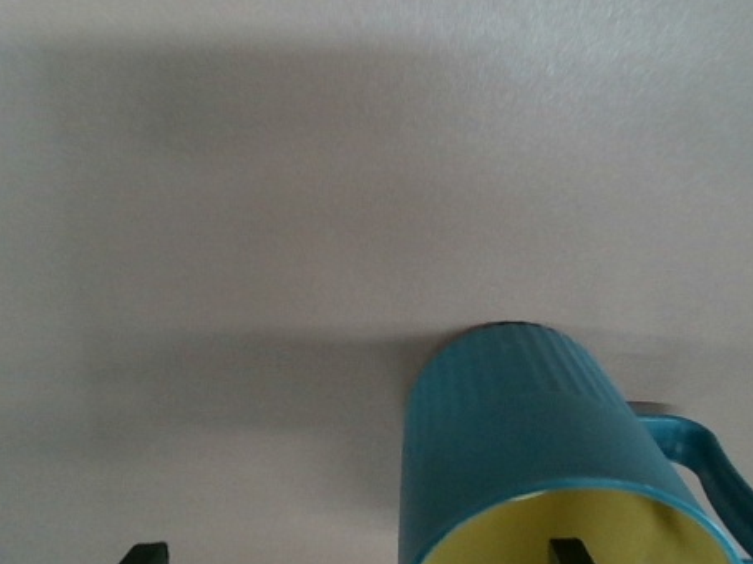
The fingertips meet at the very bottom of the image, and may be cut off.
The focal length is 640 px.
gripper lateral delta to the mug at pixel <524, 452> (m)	0.039 to the right
